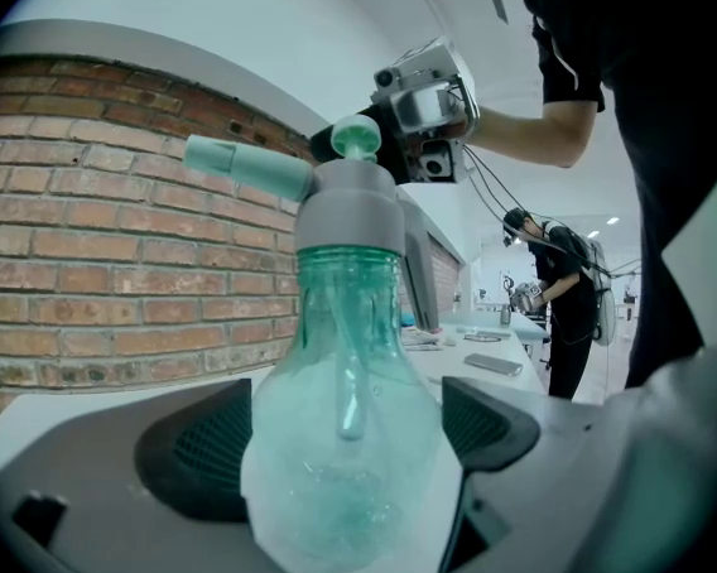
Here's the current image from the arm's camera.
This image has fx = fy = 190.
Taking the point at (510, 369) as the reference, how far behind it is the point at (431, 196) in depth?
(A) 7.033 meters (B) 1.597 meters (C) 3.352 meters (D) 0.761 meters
(D) 0.761 meters
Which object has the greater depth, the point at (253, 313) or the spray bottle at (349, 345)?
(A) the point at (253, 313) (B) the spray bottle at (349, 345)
(A) the point at (253, 313)
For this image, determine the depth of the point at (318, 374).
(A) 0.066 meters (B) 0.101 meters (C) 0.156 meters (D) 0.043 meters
(A) 0.066 meters
